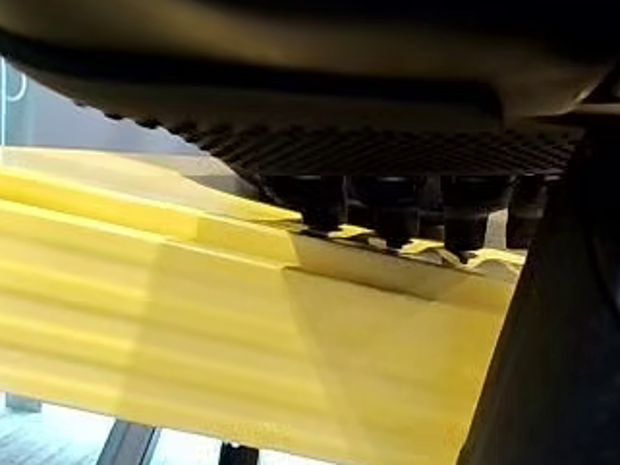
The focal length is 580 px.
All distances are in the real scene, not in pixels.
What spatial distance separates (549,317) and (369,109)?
3.2 cm

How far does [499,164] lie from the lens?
3.03 inches

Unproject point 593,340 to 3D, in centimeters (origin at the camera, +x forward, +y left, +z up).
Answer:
(6.0, -3.2, -1.2)

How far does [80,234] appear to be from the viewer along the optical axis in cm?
13.7

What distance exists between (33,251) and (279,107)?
0.10 meters

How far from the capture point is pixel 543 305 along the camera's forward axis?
2.64 inches

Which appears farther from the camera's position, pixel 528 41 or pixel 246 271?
pixel 246 271

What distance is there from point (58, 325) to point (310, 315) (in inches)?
2.31

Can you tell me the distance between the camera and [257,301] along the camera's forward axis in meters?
0.13

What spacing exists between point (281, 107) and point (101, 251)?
84 mm

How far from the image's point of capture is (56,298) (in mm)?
141

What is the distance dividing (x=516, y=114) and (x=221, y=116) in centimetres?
3.2

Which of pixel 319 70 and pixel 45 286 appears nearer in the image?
pixel 319 70

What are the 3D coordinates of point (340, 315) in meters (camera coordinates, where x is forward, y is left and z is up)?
(0.118, -0.006, -0.017)

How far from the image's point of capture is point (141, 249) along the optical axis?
0.13 m

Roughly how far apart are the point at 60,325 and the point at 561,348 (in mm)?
114

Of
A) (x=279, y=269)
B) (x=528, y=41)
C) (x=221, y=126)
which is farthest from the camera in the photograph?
(x=279, y=269)

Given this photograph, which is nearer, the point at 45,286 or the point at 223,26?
the point at 223,26

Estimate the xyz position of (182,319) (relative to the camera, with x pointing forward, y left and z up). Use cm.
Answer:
(13.3, 2.7, -1.9)

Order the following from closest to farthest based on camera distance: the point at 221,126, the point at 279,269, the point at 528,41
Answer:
the point at 528,41, the point at 221,126, the point at 279,269

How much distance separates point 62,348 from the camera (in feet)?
0.47

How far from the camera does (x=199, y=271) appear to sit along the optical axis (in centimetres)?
13.1

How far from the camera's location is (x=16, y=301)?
0.473 ft
